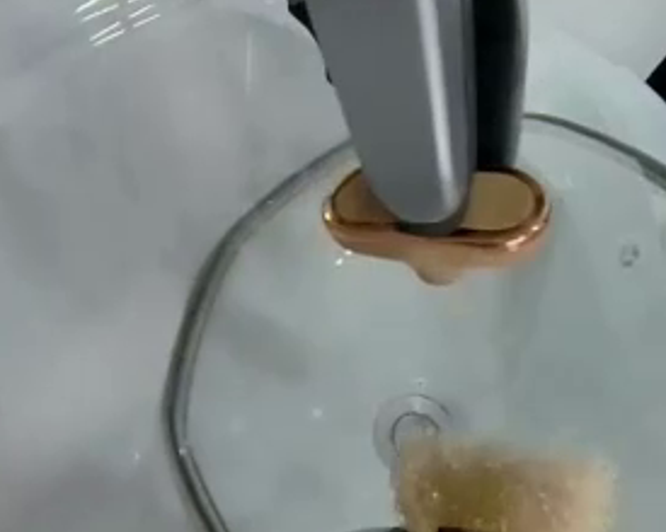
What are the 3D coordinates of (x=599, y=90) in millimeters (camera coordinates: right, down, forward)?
(247, -190, 296)

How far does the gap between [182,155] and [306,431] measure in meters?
0.191

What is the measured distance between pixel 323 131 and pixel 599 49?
15.84 inches

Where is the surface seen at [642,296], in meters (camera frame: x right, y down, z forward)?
(0.172, 0.009, 0.159)

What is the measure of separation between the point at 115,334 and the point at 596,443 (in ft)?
0.907

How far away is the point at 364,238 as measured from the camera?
11.4cm

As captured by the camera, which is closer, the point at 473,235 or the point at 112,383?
the point at 473,235

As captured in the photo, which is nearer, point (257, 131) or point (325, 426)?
point (325, 426)

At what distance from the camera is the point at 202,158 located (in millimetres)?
254

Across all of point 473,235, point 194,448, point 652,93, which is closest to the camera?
point 473,235

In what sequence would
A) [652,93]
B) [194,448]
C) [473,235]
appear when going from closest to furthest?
[473,235]
[194,448]
[652,93]

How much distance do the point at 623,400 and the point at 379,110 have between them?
0.182 m

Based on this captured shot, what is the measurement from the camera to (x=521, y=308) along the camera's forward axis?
0.255 metres

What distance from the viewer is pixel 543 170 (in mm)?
266

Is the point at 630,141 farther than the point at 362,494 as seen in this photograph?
Yes

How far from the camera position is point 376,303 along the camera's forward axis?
0.883 ft

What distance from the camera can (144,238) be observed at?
0.224 metres

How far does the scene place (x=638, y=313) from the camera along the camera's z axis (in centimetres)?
15.7

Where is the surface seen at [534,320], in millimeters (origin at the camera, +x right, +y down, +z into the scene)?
(146, 36, 239)

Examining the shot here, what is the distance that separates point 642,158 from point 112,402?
381 millimetres

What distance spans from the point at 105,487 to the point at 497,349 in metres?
0.263

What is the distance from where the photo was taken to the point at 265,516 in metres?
0.167

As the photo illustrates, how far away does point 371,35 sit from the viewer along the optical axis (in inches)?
3.01
